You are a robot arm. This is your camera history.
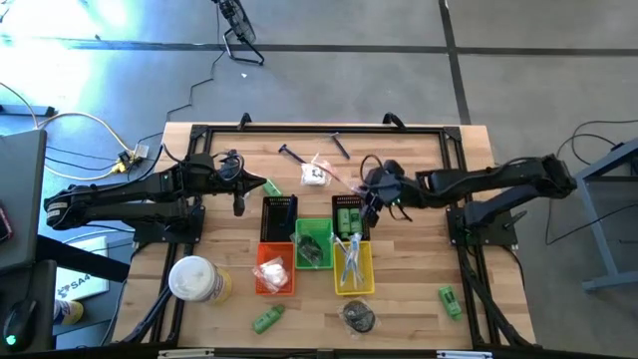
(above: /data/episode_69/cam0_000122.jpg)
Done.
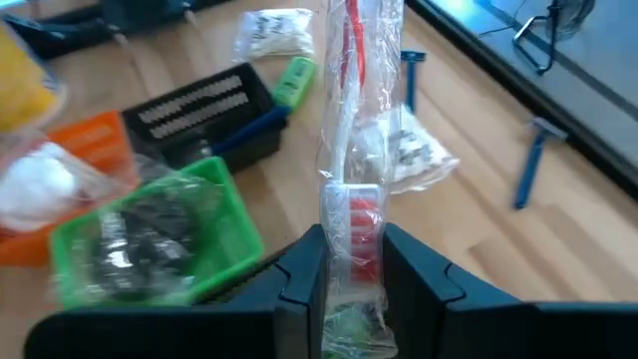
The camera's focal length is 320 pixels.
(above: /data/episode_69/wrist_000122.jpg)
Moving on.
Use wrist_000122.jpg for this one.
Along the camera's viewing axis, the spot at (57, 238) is 27 centimetres out.
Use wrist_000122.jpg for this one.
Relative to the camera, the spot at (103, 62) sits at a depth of 46 centimetres.
